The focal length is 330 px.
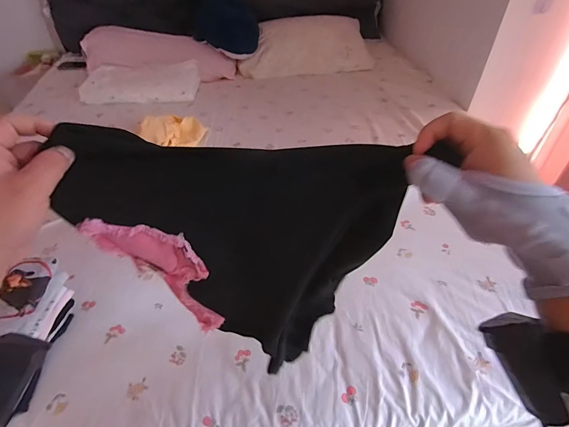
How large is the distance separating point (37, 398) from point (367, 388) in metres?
0.545

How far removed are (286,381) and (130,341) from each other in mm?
302

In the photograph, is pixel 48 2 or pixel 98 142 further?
pixel 48 2

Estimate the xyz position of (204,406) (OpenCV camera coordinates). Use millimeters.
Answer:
(-131, 316, 548)

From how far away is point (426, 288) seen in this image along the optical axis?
2.246 ft

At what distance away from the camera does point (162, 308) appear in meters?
0.686

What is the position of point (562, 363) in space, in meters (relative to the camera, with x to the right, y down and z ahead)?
(0.199, 0.107, 0.238)

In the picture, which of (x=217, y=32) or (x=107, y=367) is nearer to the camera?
(x=107, y=367)

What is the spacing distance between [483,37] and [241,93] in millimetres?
946

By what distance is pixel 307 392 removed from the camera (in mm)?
555

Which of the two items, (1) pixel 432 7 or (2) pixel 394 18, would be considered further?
(2) pixel 394 18

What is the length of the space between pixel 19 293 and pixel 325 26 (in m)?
1.644

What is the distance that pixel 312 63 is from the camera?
1.605 meters

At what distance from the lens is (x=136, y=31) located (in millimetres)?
1508

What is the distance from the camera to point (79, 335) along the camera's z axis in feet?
2.075

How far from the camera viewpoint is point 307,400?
547 millimetres

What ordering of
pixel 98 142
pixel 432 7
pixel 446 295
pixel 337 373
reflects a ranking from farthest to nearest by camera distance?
pixel 432 7 > pixel 446 295 > pixel 337 373 > pixel 98 142

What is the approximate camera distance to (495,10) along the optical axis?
1.092m

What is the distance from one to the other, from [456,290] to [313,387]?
34.6 cm

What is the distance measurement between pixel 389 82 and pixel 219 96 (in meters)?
0.761

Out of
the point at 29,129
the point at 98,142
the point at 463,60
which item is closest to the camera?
the point at 29,129

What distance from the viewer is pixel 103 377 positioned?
1.878 ft

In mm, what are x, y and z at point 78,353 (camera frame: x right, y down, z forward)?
(-374, 253, 604)
